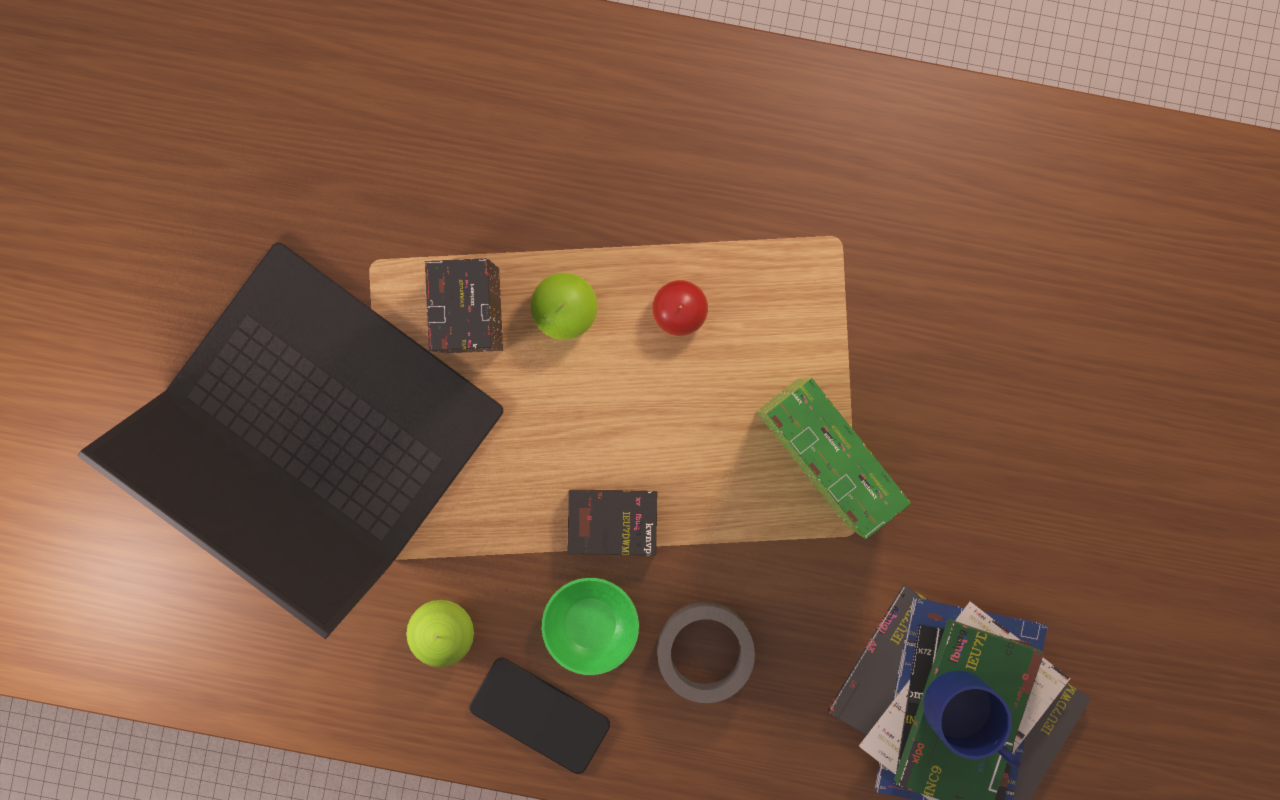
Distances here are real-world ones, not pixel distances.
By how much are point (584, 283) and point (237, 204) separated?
39.4 cm

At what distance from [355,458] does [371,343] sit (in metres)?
0.13

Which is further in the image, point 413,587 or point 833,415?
point 413,587

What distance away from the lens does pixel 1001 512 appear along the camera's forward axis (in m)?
2.25

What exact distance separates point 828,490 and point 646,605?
0.987 feet

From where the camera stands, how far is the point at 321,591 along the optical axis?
211.9 centimetres

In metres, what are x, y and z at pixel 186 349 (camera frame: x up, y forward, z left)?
(0.055, 2.256, 0.496)

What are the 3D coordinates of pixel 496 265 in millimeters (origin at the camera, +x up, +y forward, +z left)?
(147, 2254, 157)

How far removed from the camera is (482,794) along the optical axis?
2967 mm

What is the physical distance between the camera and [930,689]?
2141 mm

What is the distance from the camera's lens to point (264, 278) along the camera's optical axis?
2.24m

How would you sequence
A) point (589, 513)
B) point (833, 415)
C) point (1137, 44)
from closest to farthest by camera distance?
point (833, 415) < point (589, 513) < point (1137, 44)

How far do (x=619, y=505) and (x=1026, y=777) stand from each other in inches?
20.87

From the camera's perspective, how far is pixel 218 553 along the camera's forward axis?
2070mm

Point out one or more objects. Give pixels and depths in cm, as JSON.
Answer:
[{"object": "mug", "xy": [969, 716], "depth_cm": 215.3}]

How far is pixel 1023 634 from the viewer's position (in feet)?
7.25

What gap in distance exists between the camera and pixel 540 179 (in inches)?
88.73

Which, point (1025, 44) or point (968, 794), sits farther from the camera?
point (1025, 44)
